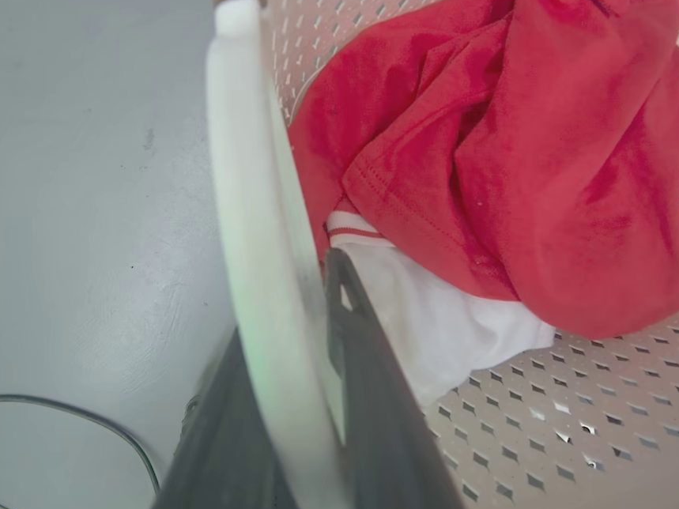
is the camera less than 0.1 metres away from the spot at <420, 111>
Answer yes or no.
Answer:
No.
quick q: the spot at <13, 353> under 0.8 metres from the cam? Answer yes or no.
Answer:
Yes.
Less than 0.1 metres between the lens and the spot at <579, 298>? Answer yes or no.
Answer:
No.
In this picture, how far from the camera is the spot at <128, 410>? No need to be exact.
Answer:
Around 0.41 metres.
